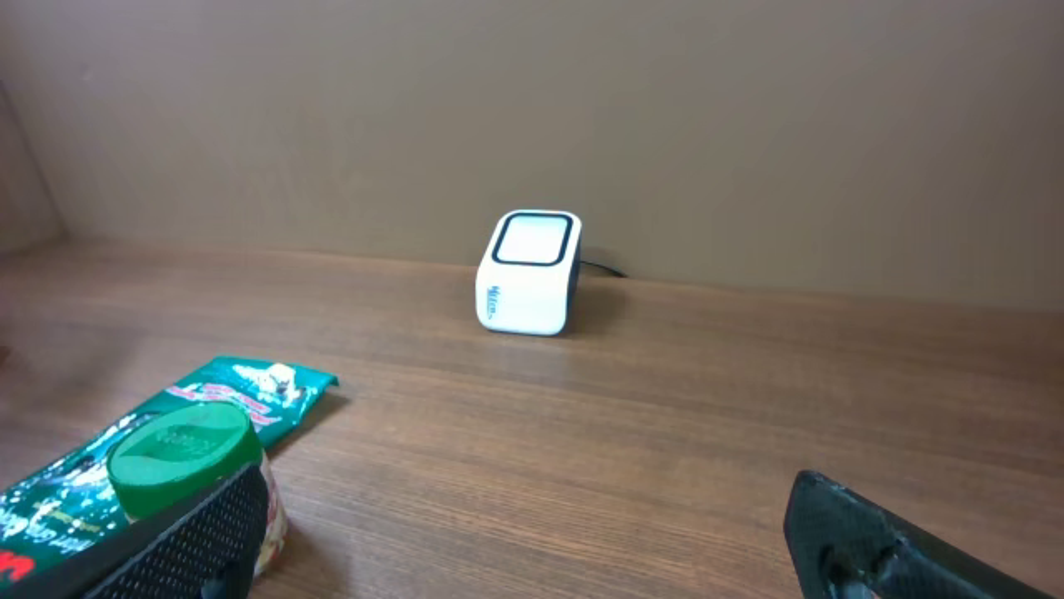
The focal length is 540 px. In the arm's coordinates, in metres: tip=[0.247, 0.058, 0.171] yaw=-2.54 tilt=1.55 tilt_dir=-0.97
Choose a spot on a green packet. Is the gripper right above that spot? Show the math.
Green packet: pixel (60, 509)
Going straight down, the gripper lands: below the picture
Offset right in the picture ≈ -0.287 m
Offset up in the picture ≈ 0.163 m
Picture right, in the arm's axes = (cos(yaw), sin(yaw)) = (cos(-2.54), sin(-2.54)) = (-0.824, -0.566)
Picture up, in the arm's axes = (-sin(yaw), cos(yaw)) = (0.566, -0.824)
Move = offset right × picture right + offset up × picture up = -0.287 × (-0.824, -0.566) + 0.163 × (0.566, -0.824) = (0.329, 0.028) m
Target = tip + move = (0.247, 0.058) + (0.329, 0.028) = (0.576, 0.086) m
Length of the move = √(0.329² + 0.028²) = 0.330 m
Lined up (within 0.02 m)? 0.330 ≥ 0.02, so no
